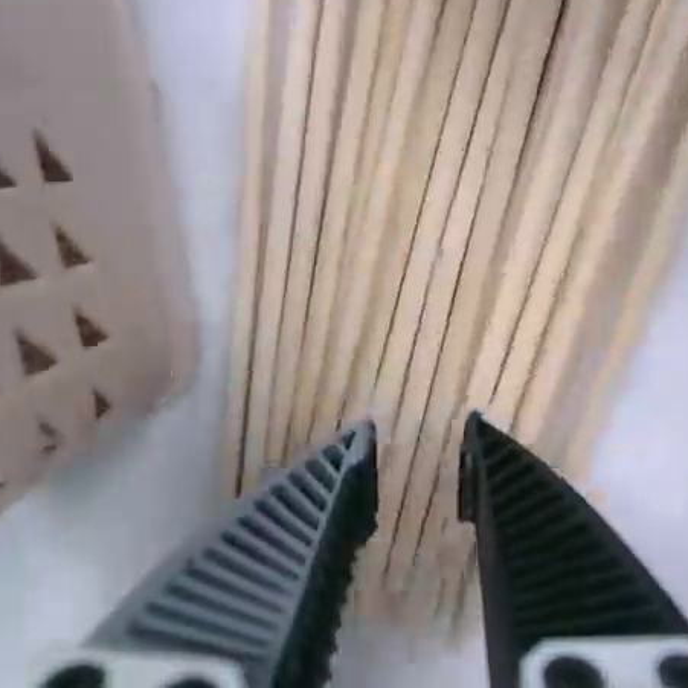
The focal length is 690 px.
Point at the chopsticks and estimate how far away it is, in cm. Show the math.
Location: (476, 186)
Edges: (238, 270), (653, 295)
Size in pixels = √((653 - 238)² + (295 - 270)²) = 416 px
Physical size ≈ 9.6 cm
Depth = focal length × physical size / size in pixels = 690 × 9.6 / 416 = 15.9 cm
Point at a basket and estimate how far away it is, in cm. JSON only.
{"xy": [35, 261], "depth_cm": 12.6}
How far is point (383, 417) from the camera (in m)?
0.17
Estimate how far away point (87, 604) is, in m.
0.20
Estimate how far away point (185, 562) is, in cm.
9.0
